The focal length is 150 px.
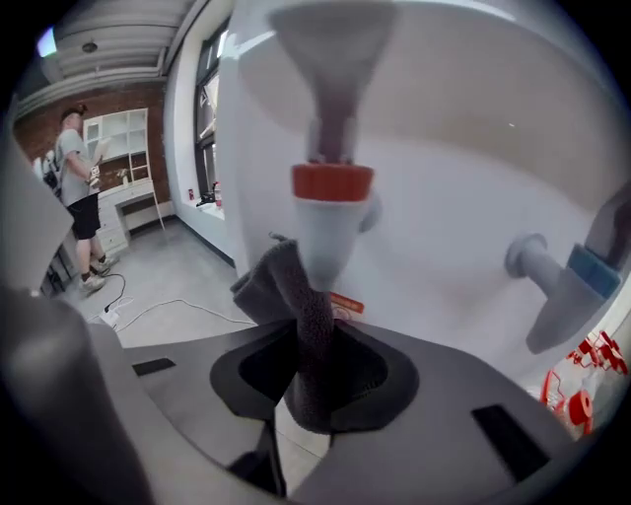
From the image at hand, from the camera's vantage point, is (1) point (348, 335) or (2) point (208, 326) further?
(2) point (208, 326)

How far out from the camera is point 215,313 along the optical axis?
0.692 m

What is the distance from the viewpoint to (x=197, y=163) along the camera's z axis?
1.454 meters

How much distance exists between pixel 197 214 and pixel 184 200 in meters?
0.707

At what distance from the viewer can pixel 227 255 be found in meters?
1.081

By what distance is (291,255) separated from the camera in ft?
0.334

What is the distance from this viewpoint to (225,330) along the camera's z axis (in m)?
0.611

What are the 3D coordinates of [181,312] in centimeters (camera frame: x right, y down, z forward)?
(-78.3, 36.9, 65.8)

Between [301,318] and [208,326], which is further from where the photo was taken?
[208,326]

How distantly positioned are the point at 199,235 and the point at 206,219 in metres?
0.497

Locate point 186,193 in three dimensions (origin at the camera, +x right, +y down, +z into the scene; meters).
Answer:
(-1.661, -0.709, 1.500)

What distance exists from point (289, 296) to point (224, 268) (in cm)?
115.9

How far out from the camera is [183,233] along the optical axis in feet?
5.217

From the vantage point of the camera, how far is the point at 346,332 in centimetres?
8.4

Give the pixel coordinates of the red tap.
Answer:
(331,183)

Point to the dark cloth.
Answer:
(297, 297)

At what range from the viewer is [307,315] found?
0.306ft

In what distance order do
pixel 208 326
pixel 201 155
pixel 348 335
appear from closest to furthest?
pixel 348 335, pixel 208 326, pixel 201 155
